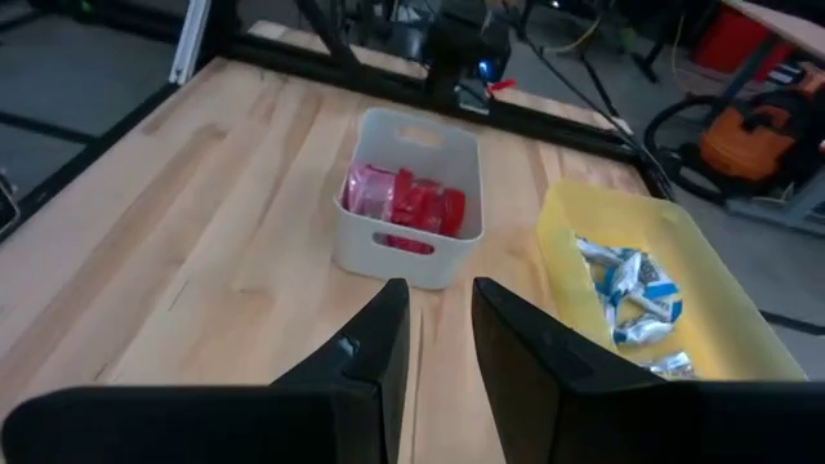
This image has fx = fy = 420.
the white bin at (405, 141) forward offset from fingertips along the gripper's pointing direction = 0.425 meters.
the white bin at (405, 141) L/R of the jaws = Left.
